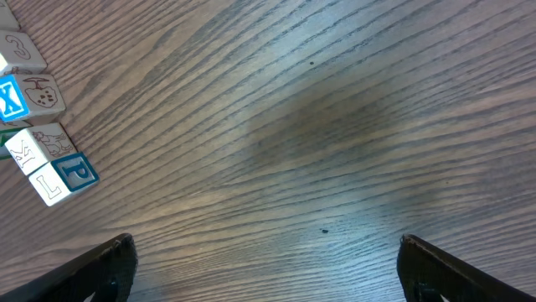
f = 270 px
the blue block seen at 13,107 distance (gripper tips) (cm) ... 23
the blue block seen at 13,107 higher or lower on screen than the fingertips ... higher
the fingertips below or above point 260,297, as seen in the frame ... above
